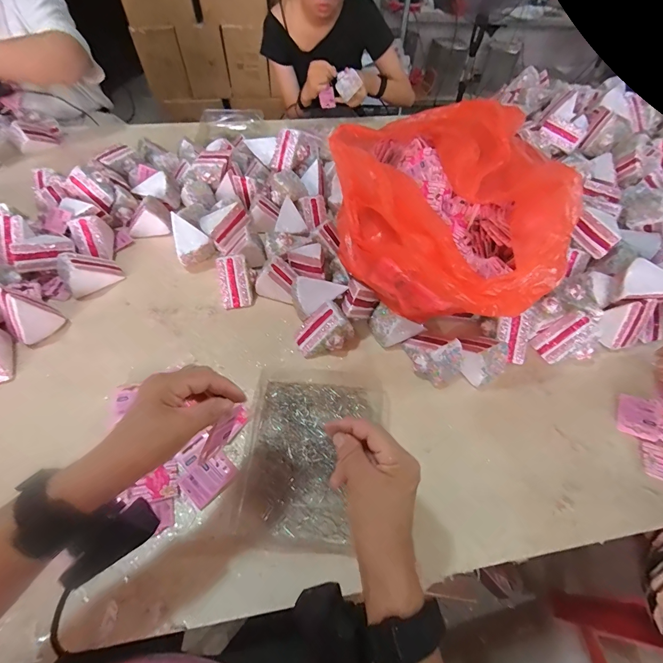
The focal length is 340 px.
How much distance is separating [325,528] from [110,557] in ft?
0.723

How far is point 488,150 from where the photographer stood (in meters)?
0.521

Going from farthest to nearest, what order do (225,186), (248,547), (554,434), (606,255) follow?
(225,186) → (606,255) → (554,434) → (248,547)

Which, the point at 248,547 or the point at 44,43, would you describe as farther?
the point at 44,43

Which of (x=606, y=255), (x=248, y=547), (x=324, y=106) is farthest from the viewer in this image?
(x=324, y=106)

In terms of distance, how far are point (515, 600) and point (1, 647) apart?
1244 millimetres

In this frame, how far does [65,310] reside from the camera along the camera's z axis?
0.602 meters

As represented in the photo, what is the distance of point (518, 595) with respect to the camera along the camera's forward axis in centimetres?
104.6

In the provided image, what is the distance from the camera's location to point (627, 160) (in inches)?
31.78

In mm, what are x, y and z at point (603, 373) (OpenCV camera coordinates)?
(450, 69, 559)

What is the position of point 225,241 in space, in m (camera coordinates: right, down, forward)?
(-0.214, -0.182, 0.679)

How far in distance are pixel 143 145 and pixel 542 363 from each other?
3.323ft

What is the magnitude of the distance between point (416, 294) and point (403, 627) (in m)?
0.372

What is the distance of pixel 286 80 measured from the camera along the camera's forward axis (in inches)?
80.88

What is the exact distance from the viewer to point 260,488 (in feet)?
1.408

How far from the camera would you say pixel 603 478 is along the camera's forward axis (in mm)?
454

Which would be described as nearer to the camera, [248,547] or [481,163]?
[248,547]

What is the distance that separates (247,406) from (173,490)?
136mm

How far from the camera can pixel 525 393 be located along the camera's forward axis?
1.751 ft

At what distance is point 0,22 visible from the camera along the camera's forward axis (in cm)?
88.9

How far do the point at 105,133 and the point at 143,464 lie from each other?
113.7cm

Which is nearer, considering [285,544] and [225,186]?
[285,544]

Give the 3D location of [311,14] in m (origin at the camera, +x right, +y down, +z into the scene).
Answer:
(-0.066, -1.039, 1.108)
